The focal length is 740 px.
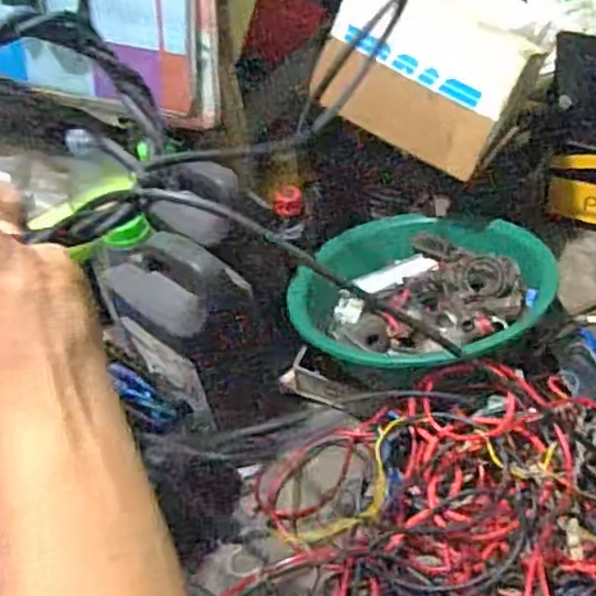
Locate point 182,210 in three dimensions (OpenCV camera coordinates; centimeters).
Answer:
(-13.6, -10.8, 94.7)

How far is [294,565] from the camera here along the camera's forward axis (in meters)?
0.869

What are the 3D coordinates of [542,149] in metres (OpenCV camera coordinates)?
(0.405, -0.246, 1.172)

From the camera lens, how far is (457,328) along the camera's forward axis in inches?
35.05

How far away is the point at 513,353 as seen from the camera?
0.888 meters

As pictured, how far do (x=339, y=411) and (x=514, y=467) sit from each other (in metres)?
0.262

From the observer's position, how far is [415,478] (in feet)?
2.944

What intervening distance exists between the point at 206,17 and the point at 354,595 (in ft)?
2.164

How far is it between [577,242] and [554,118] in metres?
0.221

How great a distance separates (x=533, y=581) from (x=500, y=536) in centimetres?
9.9

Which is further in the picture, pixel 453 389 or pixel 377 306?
pixel 377 306

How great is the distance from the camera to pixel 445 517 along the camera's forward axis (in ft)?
2.799

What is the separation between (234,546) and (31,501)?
1.942 ft

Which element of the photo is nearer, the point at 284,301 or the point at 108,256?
the point at 108,256

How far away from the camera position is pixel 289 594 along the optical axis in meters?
0.846

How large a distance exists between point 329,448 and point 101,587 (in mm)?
673

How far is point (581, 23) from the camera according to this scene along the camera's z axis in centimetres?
109.8

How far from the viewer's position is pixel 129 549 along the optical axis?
335mm

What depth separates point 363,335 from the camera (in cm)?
96.5

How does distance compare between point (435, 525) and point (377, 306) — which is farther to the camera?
point (377, 306)

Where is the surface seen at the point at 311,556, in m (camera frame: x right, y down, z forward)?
(0.020, 0.300, 0.872)
